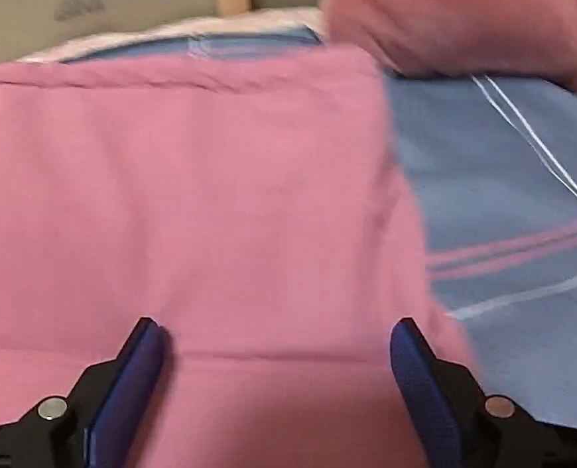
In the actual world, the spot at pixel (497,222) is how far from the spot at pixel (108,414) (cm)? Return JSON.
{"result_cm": 22.7}
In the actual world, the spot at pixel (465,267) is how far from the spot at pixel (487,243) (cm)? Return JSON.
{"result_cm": 2.6}
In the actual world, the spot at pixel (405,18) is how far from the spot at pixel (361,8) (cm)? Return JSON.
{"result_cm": 4.5}
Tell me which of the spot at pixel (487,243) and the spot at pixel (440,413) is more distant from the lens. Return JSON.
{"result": "spot at pixel (487,243)"}
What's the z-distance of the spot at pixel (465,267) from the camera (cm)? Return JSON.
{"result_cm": 20.0}
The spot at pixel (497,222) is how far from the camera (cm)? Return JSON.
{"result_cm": 22.5}
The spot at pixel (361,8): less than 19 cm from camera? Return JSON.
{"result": false}
